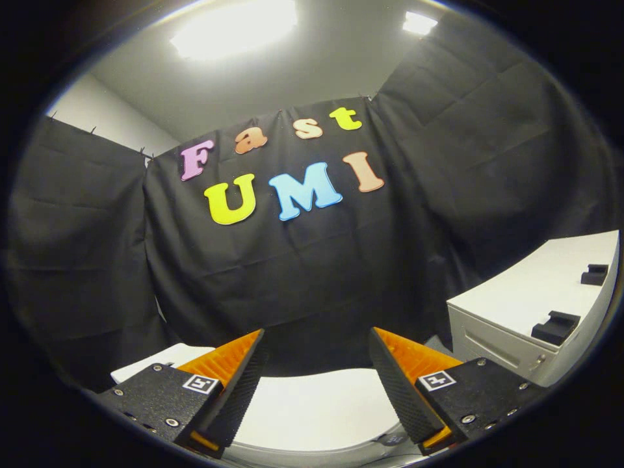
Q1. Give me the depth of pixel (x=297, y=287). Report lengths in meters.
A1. 1.056

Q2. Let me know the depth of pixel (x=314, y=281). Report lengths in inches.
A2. 41.9

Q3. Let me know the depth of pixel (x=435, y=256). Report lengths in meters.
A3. 1.028

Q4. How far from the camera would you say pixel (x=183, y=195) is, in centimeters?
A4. 117.2

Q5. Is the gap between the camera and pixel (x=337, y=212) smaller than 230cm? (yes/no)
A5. Yes.

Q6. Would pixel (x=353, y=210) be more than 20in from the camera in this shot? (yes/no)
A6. Yes.

